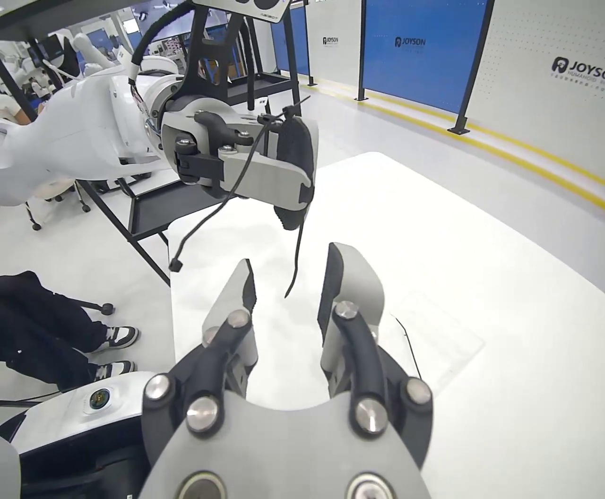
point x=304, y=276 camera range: 0.38 m
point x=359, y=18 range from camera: 2.41 m
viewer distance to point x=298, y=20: 3.20 m
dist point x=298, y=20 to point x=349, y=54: 1.22 m
